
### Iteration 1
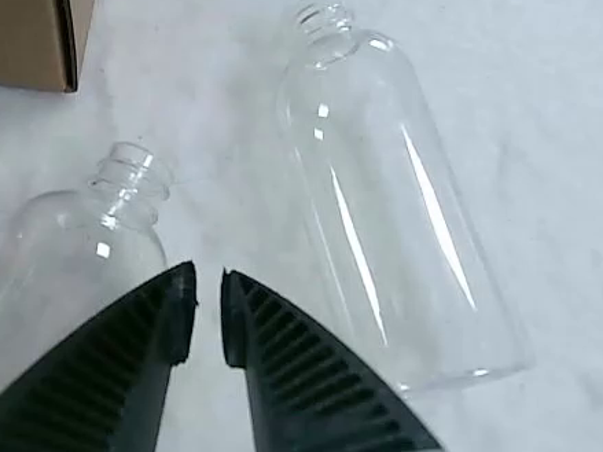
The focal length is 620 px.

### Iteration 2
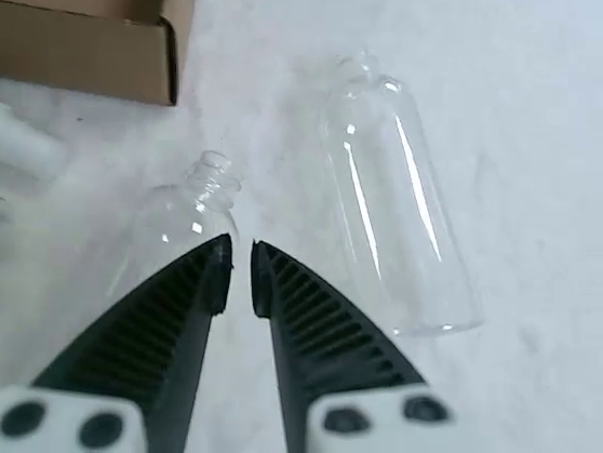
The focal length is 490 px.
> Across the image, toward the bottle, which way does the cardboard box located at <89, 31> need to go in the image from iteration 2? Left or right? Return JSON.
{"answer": "right"}
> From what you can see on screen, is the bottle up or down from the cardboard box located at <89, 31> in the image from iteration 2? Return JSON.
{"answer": "down"}
